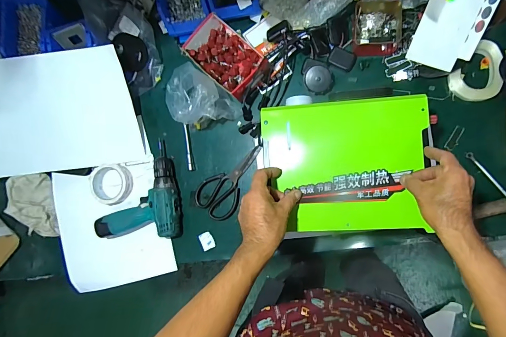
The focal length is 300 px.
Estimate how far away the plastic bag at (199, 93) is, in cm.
67.6
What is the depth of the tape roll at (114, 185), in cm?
73.6
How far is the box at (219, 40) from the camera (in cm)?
69.3
